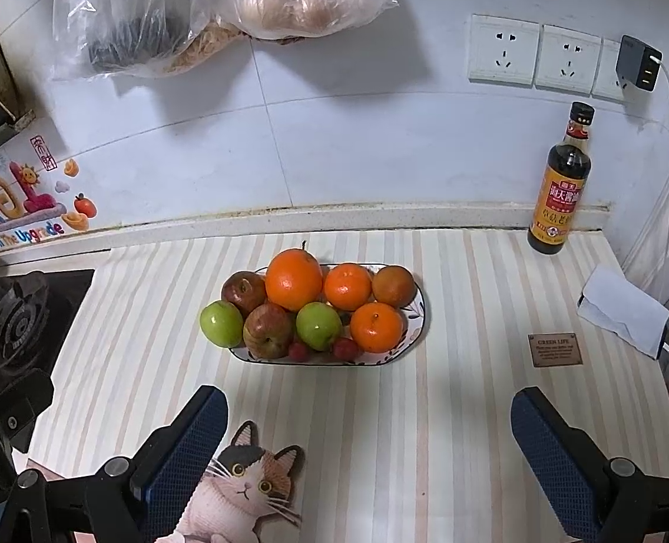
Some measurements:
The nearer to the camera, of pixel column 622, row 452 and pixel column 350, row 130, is pixel column 622, row 452.
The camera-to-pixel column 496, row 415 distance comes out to 37.1cm.
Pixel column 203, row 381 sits 45.9cm from the camera.
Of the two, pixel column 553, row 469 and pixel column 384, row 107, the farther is pixel column 384, row 107.
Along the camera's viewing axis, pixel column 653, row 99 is 33.0cm out.
